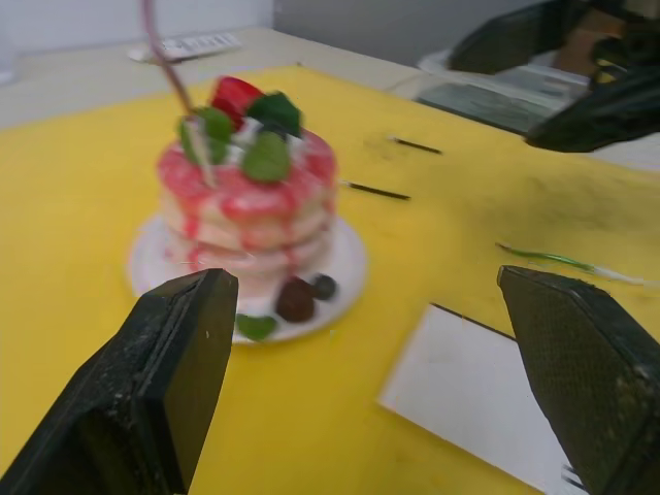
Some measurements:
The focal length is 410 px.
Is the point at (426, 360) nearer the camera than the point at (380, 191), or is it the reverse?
point at (426, 360)

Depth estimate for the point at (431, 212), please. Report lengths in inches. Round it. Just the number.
11

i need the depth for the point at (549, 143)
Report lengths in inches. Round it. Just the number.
6

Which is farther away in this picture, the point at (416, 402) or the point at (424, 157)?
point at (424, 157)

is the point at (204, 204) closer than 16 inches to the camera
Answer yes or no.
Yes

